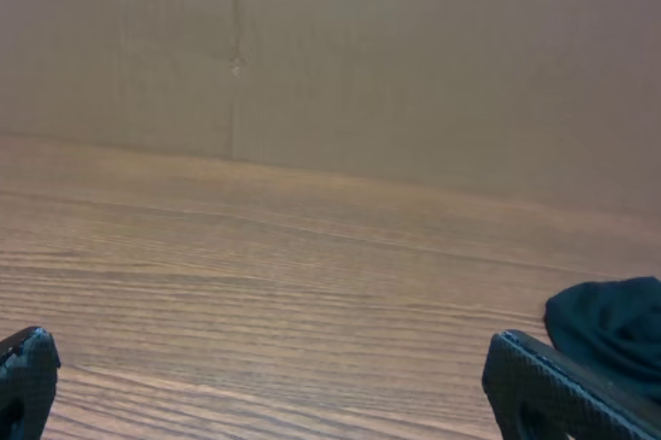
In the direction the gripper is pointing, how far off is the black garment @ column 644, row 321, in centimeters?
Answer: Approx. 21.6 cm
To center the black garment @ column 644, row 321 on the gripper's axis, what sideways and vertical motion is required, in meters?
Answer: 0.297 m to the right; 0.180 m down
